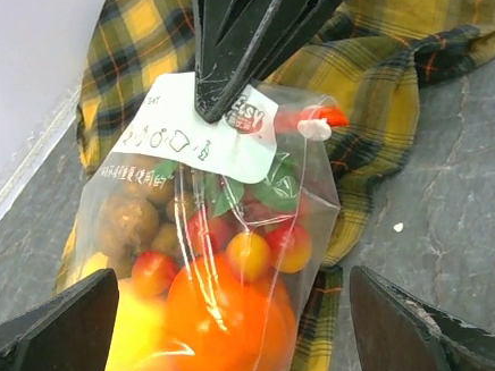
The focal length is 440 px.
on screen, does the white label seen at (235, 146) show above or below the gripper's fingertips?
above
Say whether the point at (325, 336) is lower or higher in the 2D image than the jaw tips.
lower
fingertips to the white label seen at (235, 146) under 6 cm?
no
